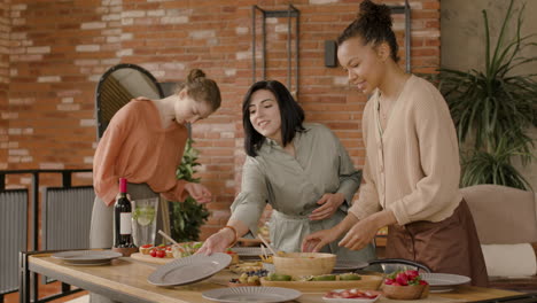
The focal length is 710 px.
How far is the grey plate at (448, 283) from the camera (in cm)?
177.8
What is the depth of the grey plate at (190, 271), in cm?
199.4
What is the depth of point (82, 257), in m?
2.38
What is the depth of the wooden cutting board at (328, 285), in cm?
176.6
